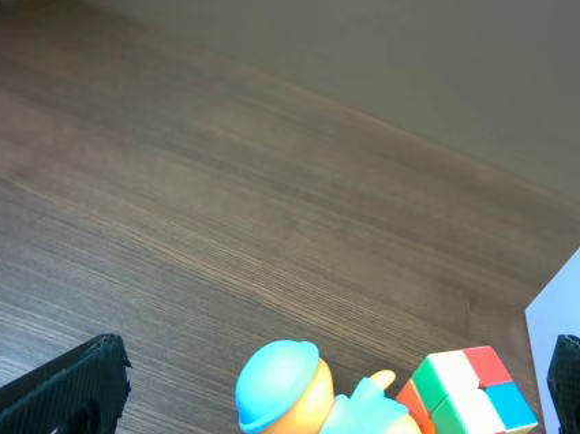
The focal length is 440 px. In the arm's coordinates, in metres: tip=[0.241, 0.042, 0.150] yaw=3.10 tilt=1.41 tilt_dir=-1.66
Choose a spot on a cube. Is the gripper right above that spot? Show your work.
Cube: pixel (466, 416)
Where the gripper would land: below the picture
Gap right in the picture ≈ 0.109 m
Gap up in the picture ≈ 0.065 m
Picture right, in the arm's axes = (cos(yaw), sin(yaw)) = (cos(3.10), sin(3.10)) = (-0.999, 0.042)
Picture up, in the arm's axes = (-sin(yaw), cos(yaw)) = (-0.042, -0.999)
Move = gap right × picture right + gap up × picture up = 0.109 × (-0.999, 0.042) + 0.065 × (-0.042, -0.999) = (-0.112, -0.060) m
Goal = tip + move = (0.241, 0.042) + (-0.112, -0.060) = (0.129, -0.018) m
Distance to move = √((-0.112)² + (-0.060)²) = 0.127 m
Lined up (within 0.02 m)? 0.127 ≥ 0.02, so no
